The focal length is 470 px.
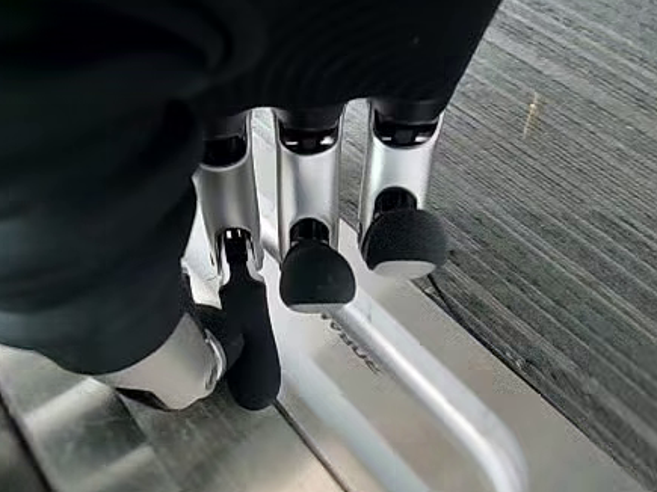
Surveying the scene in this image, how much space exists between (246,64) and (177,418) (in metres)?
0.12

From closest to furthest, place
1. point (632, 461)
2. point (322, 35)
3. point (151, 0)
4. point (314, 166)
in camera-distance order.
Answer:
point (151, 0) < point (322, 35) < point (314, 166) < point (632, 461)

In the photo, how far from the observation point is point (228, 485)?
13.8 centimetres

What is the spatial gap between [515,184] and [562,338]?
0.576ft

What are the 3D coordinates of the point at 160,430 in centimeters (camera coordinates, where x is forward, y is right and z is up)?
(14.3, -5.4, -5.9)

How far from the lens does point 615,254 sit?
1.707ft

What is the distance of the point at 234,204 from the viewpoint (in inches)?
5.59

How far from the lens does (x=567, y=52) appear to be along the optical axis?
1.763ft

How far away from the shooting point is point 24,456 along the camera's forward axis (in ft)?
0.44

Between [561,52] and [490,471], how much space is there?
1.648ft

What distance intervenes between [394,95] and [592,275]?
1.666 ft

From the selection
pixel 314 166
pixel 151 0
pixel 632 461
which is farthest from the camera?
pixel 632 461

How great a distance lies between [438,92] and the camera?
3.94 inches

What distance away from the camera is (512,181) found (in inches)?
22.14

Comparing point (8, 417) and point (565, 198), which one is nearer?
point (8, 417)

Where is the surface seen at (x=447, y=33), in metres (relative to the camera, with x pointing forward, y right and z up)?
(0.083, 0.019, 0.033)

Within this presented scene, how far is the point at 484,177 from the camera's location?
0.58 m

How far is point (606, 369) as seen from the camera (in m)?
0.52

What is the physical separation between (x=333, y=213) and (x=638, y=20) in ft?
1.64

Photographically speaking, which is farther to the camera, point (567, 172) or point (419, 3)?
point (567, 172)

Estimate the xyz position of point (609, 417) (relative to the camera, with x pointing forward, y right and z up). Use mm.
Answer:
(523, 294, -182)

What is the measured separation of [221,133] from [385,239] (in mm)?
54
